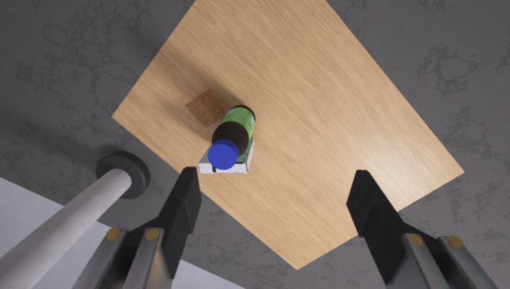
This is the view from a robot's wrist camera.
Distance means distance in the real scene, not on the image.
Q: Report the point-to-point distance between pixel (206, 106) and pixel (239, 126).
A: 6.1 cm.
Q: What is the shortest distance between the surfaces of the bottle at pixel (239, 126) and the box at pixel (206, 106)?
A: 0.6 cm.
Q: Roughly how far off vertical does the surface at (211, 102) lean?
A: 0°.
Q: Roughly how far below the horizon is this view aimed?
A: 66°.
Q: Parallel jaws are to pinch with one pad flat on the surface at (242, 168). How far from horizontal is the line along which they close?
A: 90°.
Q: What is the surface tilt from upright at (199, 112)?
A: 90°.
